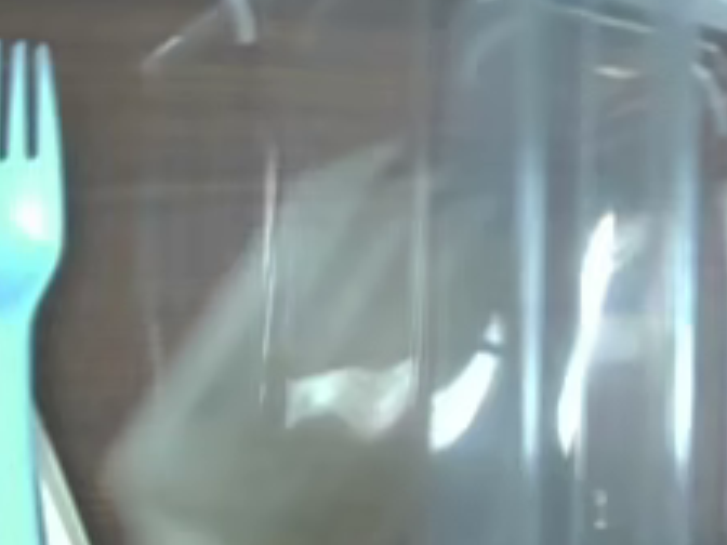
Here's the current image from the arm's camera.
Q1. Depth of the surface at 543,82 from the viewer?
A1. Roughly 30.5 cm.

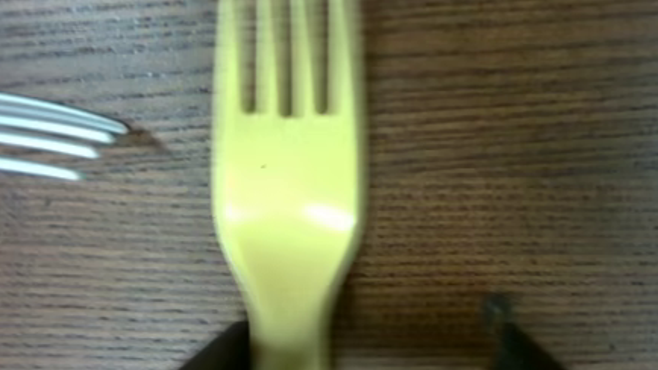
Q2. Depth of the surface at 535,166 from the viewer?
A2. Roughly 9.0 cm.

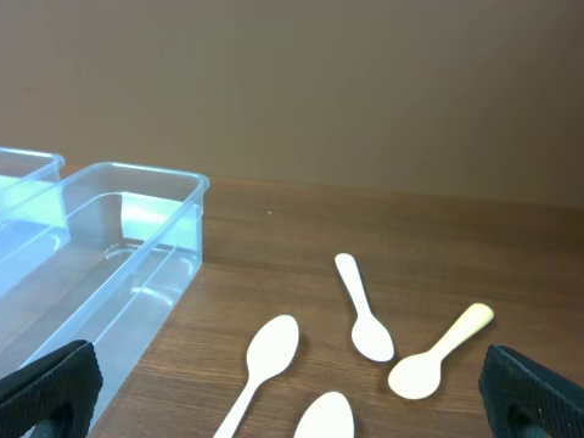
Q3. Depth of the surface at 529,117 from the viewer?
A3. Roughly 55.3 cm.

